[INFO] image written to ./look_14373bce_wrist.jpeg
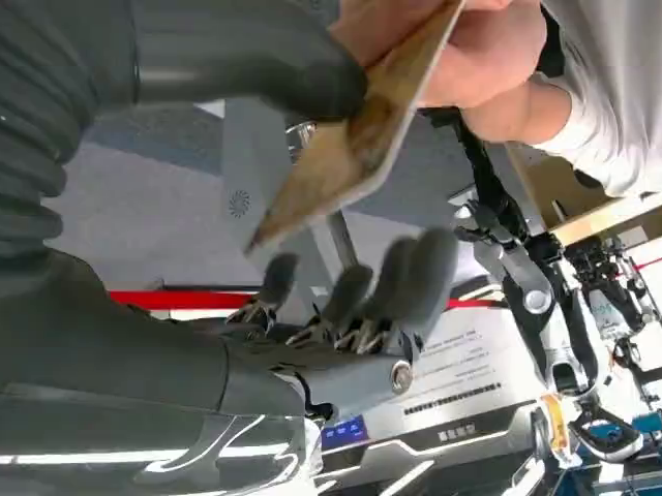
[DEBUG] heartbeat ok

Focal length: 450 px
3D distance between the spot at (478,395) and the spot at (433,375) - 0.80 meters
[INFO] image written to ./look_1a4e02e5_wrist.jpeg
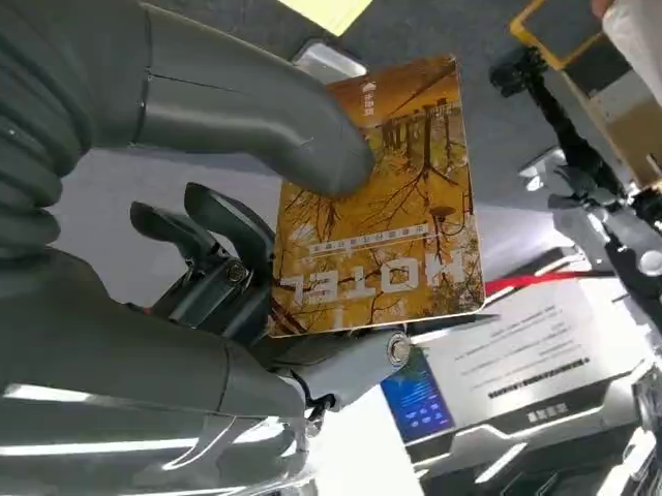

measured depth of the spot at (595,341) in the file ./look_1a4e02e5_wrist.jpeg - 6.35 meters
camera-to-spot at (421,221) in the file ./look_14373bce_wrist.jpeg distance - 3.77 meters
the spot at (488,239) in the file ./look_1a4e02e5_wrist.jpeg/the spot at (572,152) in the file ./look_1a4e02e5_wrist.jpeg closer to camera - the spot at (572,152) in the file ./look_1a4e02e5_wrist.jpeg
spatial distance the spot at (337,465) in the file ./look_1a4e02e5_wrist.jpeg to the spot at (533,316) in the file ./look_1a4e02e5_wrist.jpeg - 5.13 meters
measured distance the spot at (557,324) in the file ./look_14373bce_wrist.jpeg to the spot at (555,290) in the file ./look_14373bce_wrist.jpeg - 0.16 meters
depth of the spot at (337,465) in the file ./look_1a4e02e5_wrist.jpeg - 2.97 meters
